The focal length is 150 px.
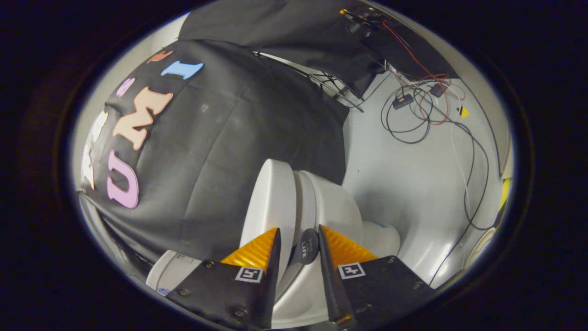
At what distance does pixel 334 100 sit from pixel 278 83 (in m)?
0.49

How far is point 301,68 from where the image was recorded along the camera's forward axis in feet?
2.80

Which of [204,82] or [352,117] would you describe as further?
[352,117]

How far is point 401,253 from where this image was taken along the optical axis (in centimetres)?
32.4

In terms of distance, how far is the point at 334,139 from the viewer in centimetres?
81.8

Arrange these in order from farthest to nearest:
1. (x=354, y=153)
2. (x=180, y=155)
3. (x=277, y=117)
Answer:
1. (x=354, y=153)
2. (x=277, y=117)
3. (x=180, y=155)

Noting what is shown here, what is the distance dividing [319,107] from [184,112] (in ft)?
2.44

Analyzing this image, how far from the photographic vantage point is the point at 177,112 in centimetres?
48.3

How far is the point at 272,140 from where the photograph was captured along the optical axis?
653 mm

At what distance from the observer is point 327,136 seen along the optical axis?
0.80 metres

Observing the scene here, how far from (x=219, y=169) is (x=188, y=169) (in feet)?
0.47

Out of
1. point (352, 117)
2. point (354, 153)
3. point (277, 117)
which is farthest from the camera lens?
point (352, 117)

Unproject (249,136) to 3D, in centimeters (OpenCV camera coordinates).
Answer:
(-20.6, -17.5, 61.1)

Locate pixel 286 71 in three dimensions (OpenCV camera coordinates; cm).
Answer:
(-7.0, -75.7, 78.0)

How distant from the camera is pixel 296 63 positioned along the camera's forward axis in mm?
779

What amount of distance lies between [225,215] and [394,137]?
2.825 ft

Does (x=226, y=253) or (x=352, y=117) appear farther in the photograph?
(x=352, y=117)

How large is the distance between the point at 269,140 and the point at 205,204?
0.43 meters

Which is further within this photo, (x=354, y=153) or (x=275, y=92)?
(x=354, y=153)

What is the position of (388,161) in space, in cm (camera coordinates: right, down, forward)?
(40.3, -5.3, 57.5)

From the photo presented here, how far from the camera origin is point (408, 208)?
1.324ft

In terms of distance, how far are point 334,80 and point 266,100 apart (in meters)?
0.68

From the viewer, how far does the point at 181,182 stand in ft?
1.64
